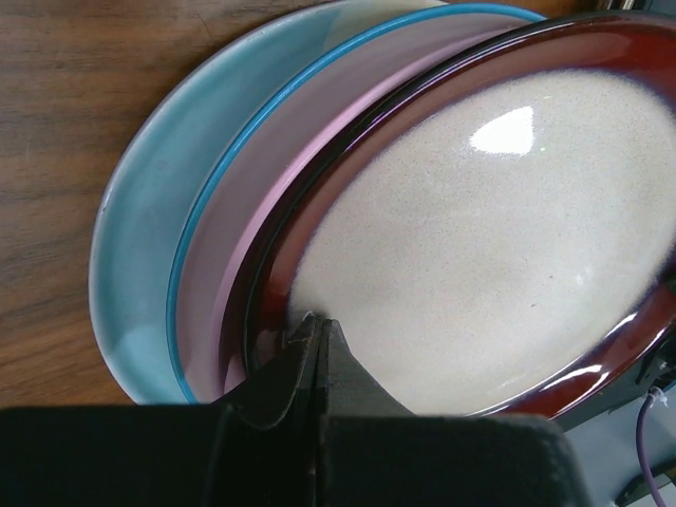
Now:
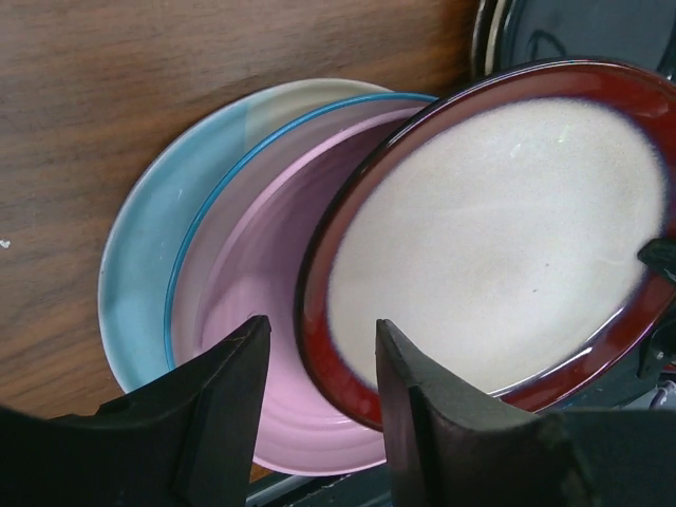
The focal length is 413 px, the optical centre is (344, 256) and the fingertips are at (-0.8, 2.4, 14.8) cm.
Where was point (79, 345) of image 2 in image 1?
[73, 315]
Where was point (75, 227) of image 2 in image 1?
[84, 164]
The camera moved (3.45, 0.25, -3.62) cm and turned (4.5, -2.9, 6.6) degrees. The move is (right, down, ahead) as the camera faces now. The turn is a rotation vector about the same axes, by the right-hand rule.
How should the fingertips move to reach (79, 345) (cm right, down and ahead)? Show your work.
Match in image 1: (73, 315)
Lens distortion: small
Corrected for the turn = (73, 315) rotated by (-4.5, 2.9, -6.6) degrees = (108, 375)
Disparity in y = 375 - 345 = 30 px
Pixels from centre = 375 - 256 = 119 px
Depth = (focal length * move down - pixels from centre * move ahead) / disparity = (413 * 0.25 - 119 * (-3.62)) / 30 = (103.25 - (-430.78)) / 30 = 534.03 / 30 = 17.8 cm
Right of the camera: about -11.6 cm
Down from the camera: about 3.9 cm
Offset = (right, down, depth) - fingertips = (-11.6, 3.9, 17.8) - (-0.8, 2.4, 14.8) = (-10.8, 1.5, 3.0) cm
If I closed now, would that point be between the fingertips? no
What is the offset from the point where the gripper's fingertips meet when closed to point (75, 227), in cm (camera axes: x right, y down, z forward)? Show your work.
Match in image 1: (84, 164)
Lens distortion: small
Corrected for the turn = (84, 164) rotated by (-4.5, 2.9, -6.6) degrees = (108, 228)
Disparity in x = 108 - 75 = 33 px
Pixels from centre = 108 - 344 = -236 px
Depth = (focal length * move right - pixels from centre * move ahead) / disparity = (413 * 3.45 - (-236) * (-3.62)) / 33 = (1424.85 - 854.32) / 33 = 570.53 / 33 = 17.3 cm
Right of the camera: about -11.5 cm
Down from the camera: about -1.2 cm
Offset = (right, down, depth) - fingertips = (-11.5, -1.2, 17.3) - (-0.8, 2.4, 14.8) = (-10.7, -3.6, 2.5) cm
If I closed now, would that point be between the fingertips? no
